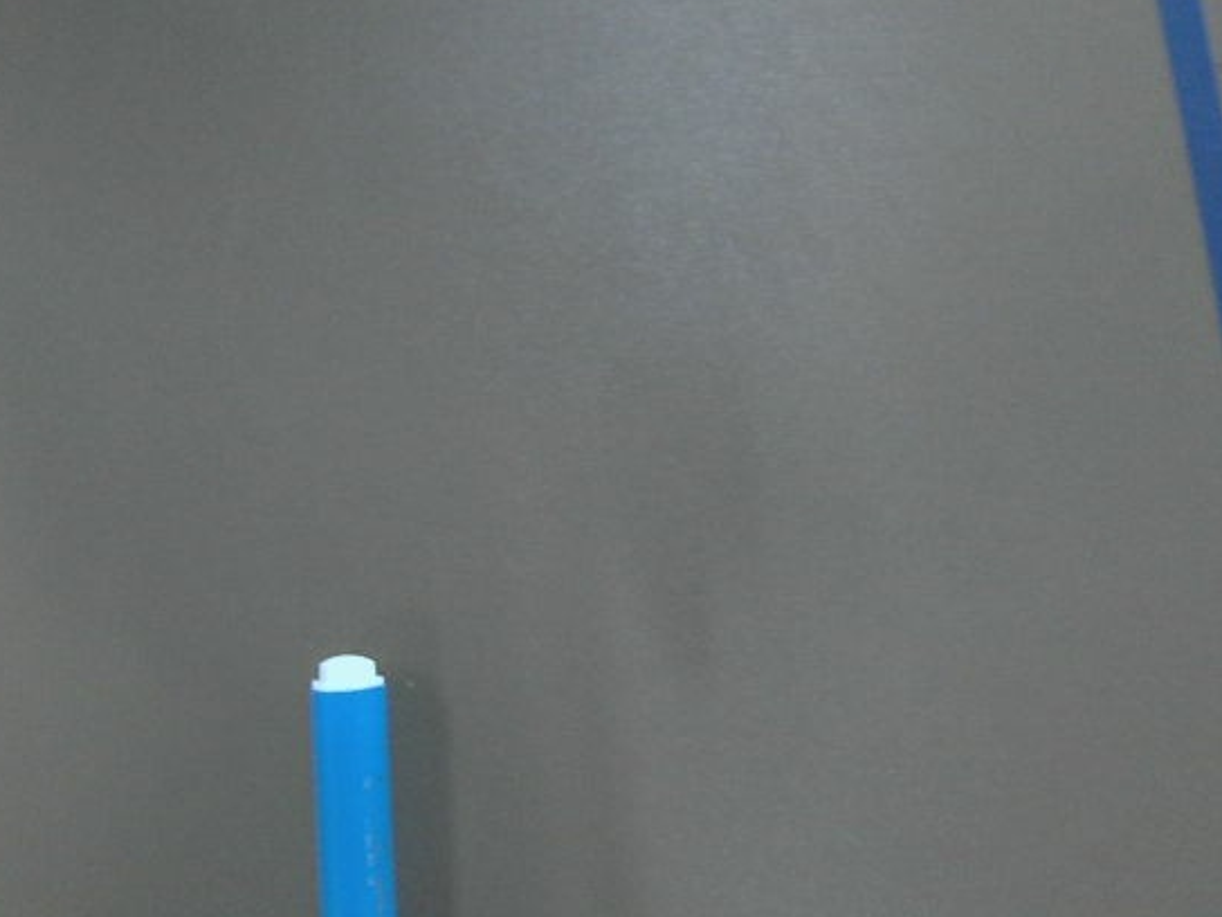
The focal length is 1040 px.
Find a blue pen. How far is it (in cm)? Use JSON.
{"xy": [351, 785], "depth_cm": 21.5}
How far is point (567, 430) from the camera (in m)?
0.234
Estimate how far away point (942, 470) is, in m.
0.231
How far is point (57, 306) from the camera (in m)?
0.240
